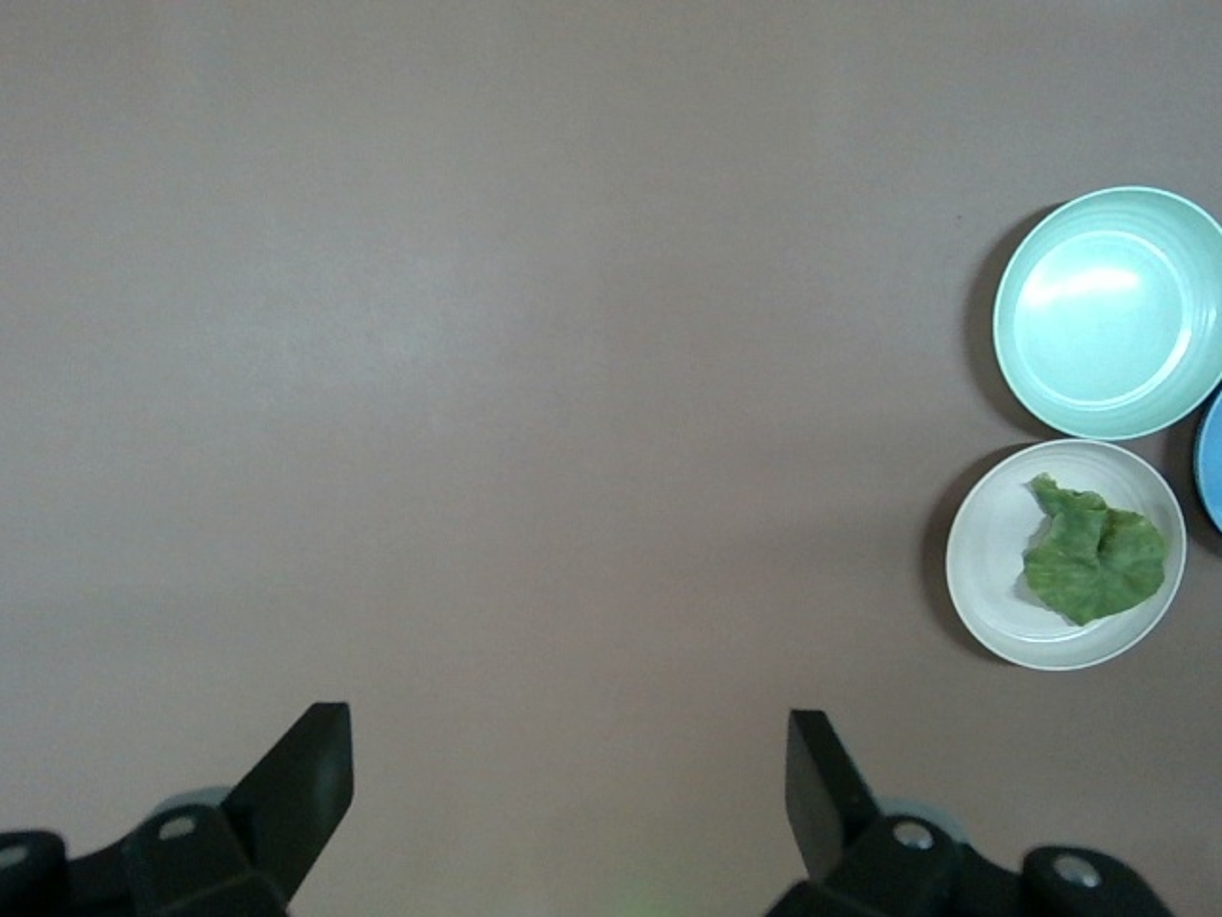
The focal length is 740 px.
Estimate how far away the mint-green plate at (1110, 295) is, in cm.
58.2
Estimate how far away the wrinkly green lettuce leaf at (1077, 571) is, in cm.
61.7
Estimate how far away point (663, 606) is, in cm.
64.3
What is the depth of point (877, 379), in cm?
61.5
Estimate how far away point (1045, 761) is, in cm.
65.9
